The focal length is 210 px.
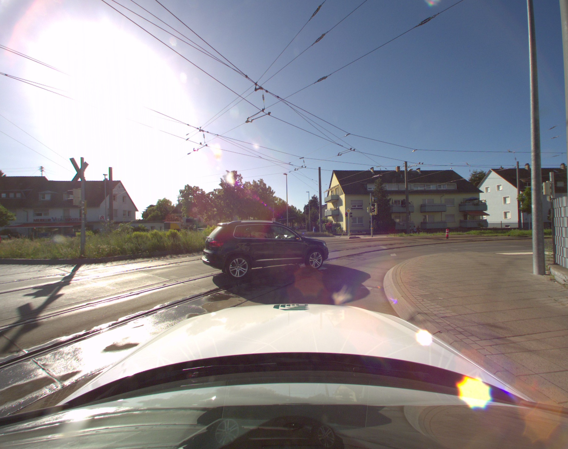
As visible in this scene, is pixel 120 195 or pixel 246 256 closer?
pixel 246 256

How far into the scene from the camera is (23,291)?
511 centimetres

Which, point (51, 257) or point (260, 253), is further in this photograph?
point (51, 257)

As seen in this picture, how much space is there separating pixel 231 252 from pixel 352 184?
3479cm

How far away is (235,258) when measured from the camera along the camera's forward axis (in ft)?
19.9

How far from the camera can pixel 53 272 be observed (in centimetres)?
710

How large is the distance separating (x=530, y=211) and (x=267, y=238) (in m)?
6.62

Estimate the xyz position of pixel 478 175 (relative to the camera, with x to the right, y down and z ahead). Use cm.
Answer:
(5507, -1362, 6133)

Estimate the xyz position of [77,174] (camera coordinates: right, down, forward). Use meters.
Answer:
(-9.63, -2.19, 9.71)

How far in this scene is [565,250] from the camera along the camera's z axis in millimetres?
3205

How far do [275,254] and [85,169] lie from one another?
10378 millimetres

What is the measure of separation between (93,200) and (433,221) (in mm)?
58101

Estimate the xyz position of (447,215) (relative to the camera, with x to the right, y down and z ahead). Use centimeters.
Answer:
(2770, -138, 3690)

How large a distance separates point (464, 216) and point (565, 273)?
141 feet

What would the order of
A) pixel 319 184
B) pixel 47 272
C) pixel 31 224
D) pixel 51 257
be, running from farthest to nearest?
1. pixel 31 224
2. pixel 319 184
3. pixel 51 257
4. pixel 47 272

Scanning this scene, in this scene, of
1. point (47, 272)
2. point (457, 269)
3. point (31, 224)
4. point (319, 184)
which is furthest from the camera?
point (31, 224)

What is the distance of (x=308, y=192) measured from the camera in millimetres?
45321

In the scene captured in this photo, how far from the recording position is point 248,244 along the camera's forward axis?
6141 millimetres

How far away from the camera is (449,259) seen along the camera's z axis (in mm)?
7485

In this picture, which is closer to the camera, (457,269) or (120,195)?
(457,269)

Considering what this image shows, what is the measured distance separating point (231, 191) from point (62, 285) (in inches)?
1545

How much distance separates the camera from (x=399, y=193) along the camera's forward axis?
35.9 meters

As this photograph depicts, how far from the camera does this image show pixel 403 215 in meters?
36.2
